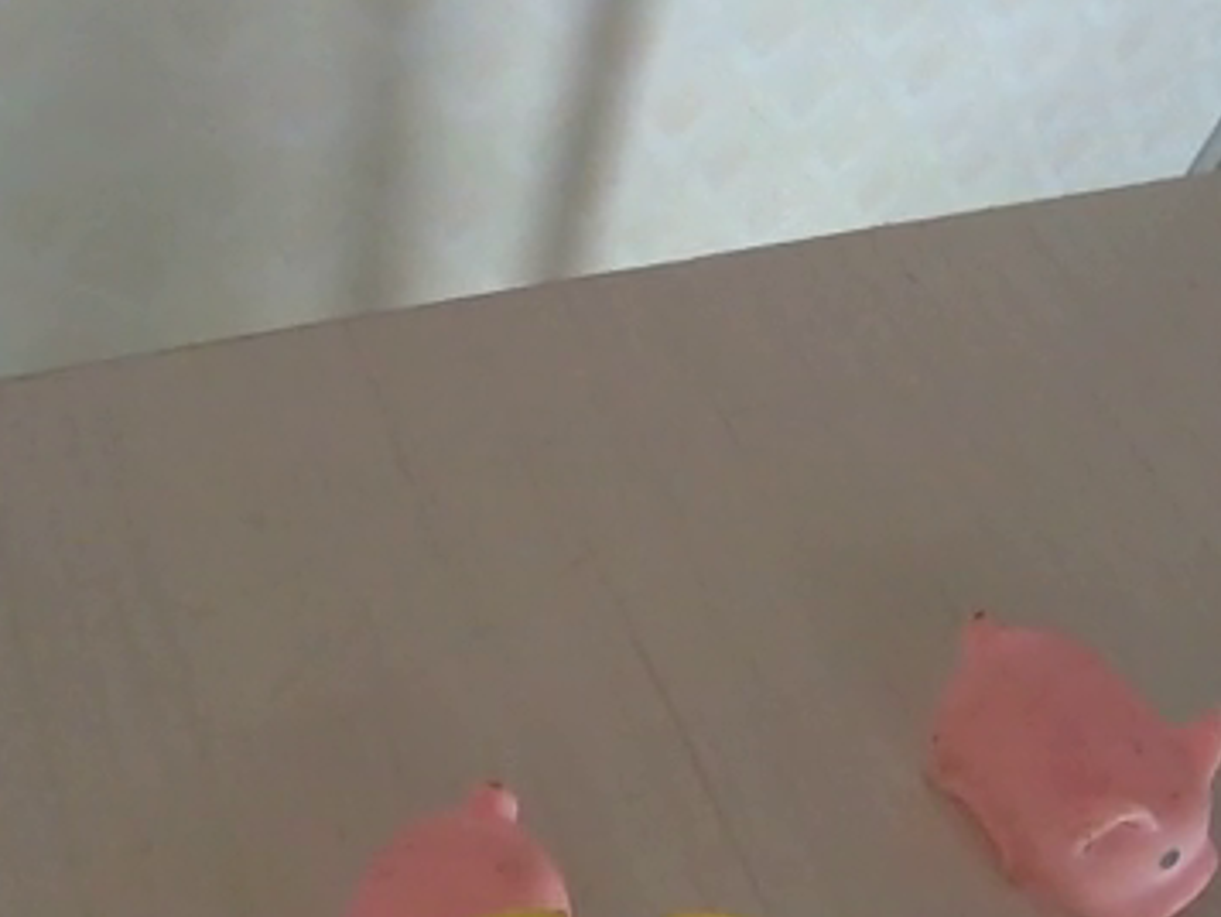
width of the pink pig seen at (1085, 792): 4.1 cm
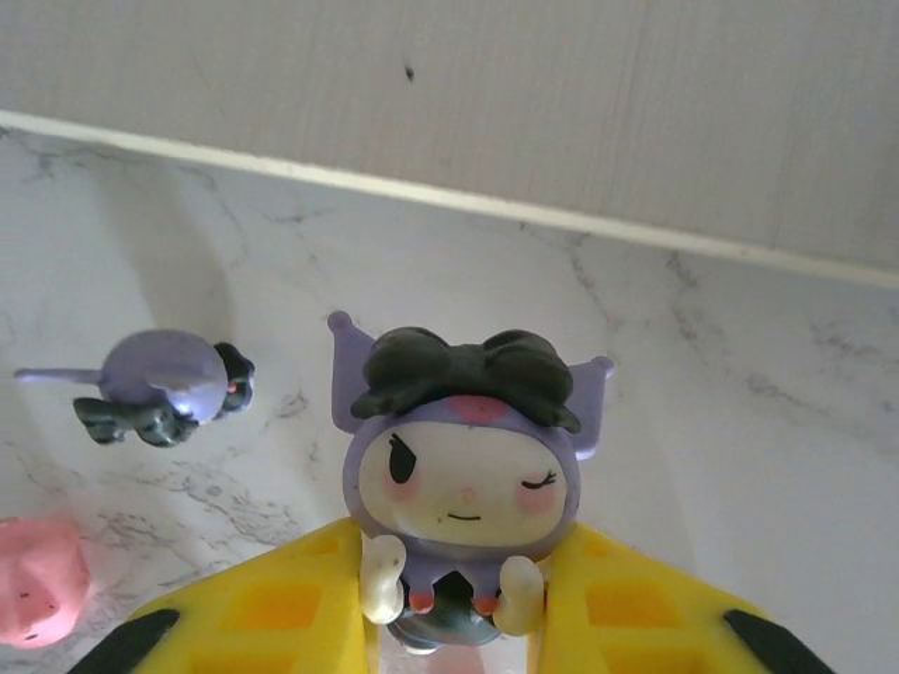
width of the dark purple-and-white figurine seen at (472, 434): 3.3 cm
